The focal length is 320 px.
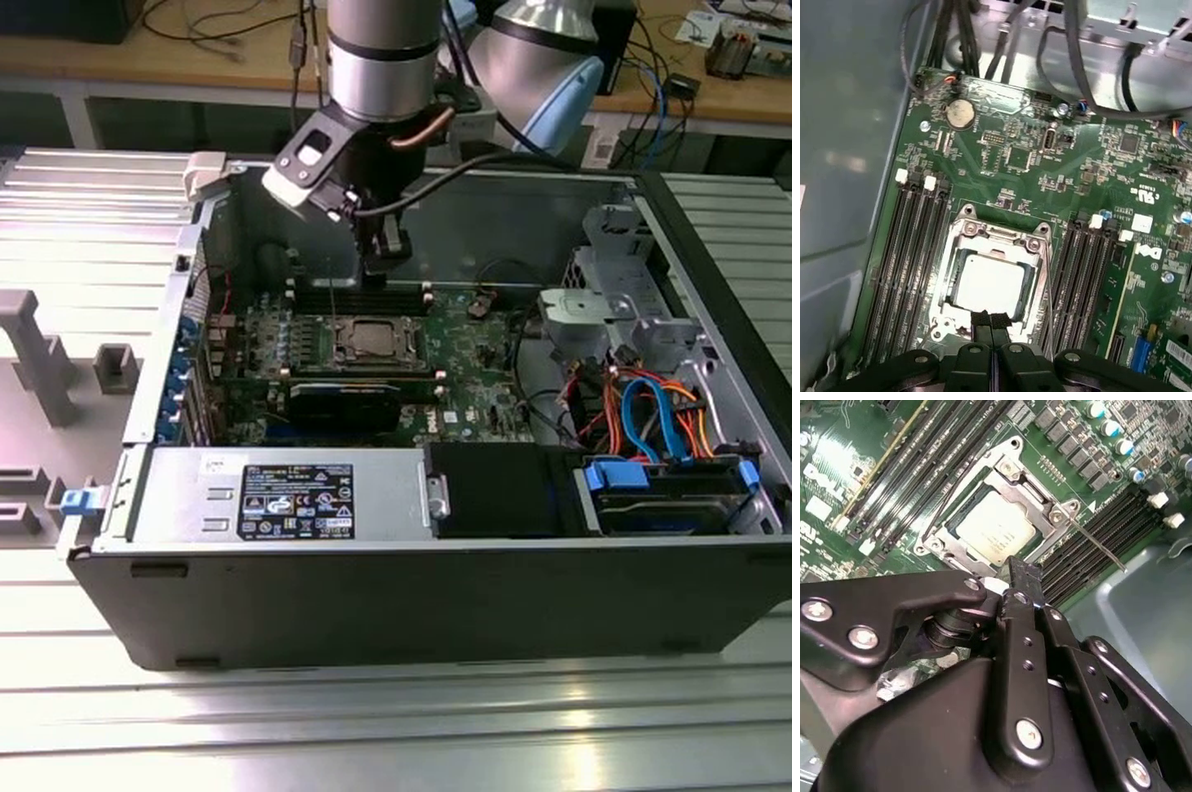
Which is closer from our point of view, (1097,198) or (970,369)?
(970,369)

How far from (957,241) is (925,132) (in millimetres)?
84

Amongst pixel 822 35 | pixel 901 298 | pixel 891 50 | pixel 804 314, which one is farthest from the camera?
pixel 901 298

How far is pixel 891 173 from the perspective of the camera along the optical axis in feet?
0.770

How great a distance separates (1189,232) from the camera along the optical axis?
0.234m

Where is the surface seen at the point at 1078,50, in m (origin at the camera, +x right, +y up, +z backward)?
(0.044, 0.078, -0.176)

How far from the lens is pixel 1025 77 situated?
25.2 centimetres

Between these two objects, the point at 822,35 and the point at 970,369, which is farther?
the point at 822,35

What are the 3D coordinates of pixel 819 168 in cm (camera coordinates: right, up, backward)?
(-8.0, 1.2, -14.0)

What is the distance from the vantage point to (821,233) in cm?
15.7

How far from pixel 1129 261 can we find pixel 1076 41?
13.1 cm

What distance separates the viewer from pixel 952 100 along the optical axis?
0.232 meters

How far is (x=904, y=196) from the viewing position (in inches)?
9.03

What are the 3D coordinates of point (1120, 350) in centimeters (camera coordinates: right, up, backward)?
(8.5, -10.5, -22.5)

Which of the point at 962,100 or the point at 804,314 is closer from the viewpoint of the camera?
the point at 804,314

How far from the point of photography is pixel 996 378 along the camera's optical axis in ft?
0.351

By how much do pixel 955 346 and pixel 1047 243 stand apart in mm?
101

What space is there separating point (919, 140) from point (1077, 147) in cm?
11.5

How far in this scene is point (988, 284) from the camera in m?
0.225

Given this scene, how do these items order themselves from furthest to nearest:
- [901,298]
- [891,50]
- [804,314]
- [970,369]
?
[901,298], [891,50], [804,314], [970,369]

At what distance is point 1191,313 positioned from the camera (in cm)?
23.6

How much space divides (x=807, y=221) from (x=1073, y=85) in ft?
0.680

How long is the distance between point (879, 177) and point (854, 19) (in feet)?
0.349
